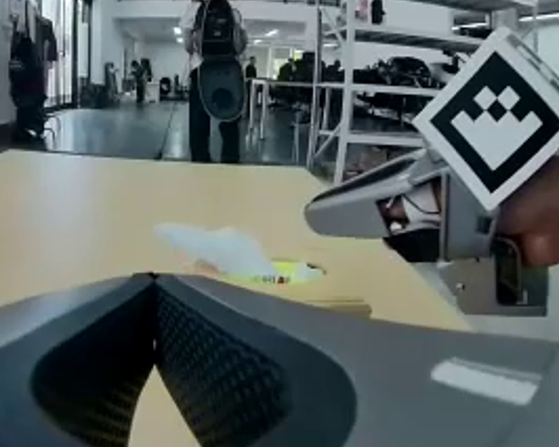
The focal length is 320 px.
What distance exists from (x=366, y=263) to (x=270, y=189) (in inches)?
13.98

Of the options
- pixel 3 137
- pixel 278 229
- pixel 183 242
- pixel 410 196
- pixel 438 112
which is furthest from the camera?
pixel 3 137

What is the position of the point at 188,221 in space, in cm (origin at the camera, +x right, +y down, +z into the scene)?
(-16.7, 0.0, 59.5)

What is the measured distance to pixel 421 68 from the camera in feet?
7.849

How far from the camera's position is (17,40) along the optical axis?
1941 millimetres

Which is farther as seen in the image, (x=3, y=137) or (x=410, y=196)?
(x=3, y=137)

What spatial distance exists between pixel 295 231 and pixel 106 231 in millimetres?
342

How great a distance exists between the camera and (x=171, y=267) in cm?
45.0

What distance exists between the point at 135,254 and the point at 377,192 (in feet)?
1.209

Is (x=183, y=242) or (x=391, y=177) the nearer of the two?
(x=391, y=177)

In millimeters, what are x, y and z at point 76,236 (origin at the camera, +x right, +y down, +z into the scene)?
(-321, 38, 460)

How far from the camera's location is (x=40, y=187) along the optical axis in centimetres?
59.0

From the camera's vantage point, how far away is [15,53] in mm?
1922

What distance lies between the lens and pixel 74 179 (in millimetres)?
681

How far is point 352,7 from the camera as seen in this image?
190.2 centimetres

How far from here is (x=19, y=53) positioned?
6.375ft

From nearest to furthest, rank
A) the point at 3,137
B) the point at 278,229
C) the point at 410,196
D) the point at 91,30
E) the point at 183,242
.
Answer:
the point at 410,196
the point at 183,242
the point at 278,229
the point at 3,137
the point at 91,30

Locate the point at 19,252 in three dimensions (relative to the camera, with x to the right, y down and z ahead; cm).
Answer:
(-36.4, 6.8, 37.4)

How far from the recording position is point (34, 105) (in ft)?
7.478

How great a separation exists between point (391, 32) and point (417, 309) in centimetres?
227.3

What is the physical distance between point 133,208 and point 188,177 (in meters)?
0.261

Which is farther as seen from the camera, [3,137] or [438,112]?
[3,137]

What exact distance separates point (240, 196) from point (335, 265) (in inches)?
12.41
